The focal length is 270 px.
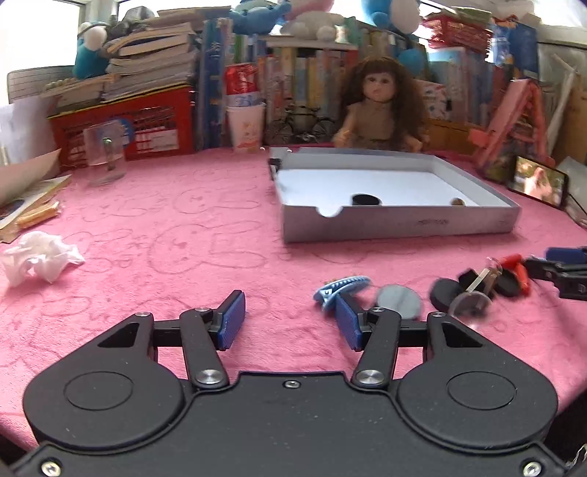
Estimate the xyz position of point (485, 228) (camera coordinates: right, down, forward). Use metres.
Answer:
(0.222, -0.004, 0.258)

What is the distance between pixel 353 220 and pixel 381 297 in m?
0.083

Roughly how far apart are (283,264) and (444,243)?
0.531 ft

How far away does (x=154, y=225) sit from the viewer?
0.262 m

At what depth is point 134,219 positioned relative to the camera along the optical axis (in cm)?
27.3

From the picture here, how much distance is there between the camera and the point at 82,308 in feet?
0.500

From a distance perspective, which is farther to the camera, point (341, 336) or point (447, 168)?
point (447, 168)

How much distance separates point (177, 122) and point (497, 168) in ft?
2.248

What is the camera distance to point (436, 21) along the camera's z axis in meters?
0.514

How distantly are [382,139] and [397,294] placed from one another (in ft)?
1.441

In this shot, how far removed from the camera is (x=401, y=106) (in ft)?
1.578

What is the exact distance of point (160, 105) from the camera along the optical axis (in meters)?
0.482

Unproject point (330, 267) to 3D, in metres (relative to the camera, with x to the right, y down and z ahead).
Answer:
(0.030, 0.028, 0.212)

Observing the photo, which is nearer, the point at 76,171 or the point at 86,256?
the point at 86,256

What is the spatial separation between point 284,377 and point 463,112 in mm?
803

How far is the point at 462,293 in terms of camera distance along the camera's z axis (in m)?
0.158

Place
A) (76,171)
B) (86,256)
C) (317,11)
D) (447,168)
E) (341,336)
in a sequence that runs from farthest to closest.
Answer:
1. (317,11)
2. (76,171)
3. (447,168)
4. (86,256)
5. (341,336)

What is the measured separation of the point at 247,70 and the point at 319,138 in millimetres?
223

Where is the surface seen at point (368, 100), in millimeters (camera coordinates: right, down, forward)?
(156, -267, 497)

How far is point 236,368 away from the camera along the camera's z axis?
131mm

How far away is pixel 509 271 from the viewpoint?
7.57 inches

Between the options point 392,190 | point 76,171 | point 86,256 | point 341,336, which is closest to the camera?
point 341,336

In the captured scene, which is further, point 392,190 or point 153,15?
point 153,15
